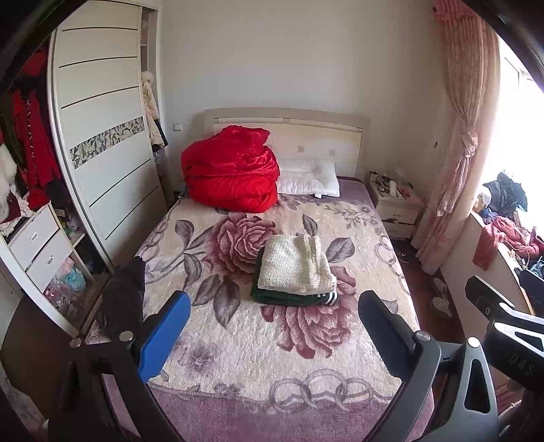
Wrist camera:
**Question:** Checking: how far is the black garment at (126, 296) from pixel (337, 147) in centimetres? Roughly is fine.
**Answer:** 169 centimeters.

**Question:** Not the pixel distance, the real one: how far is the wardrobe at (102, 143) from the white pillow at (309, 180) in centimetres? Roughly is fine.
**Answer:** 154 centimeters.

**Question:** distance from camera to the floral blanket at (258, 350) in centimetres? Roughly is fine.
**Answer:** 63 centimeters.

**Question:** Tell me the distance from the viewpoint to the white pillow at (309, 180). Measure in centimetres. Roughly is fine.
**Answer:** 146 centimeters.

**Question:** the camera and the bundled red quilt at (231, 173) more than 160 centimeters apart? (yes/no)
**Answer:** No.

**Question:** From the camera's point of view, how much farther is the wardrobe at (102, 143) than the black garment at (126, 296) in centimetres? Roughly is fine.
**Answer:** 29 centimeters.

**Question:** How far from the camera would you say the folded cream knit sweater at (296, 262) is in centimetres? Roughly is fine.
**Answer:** 82 centimeters.

